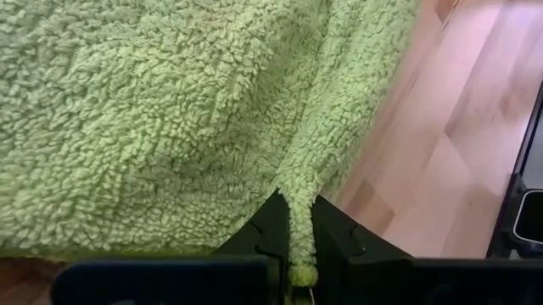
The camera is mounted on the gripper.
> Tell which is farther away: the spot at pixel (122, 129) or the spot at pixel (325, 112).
spot at pixel (325, 112)
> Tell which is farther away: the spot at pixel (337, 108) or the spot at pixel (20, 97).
spot at pixel (337, 108)
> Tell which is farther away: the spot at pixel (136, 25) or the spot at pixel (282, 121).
spot at pixel (282, 121)
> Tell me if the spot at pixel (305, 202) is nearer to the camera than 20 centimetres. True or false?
true
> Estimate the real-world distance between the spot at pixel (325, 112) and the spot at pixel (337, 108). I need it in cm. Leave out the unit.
0.5
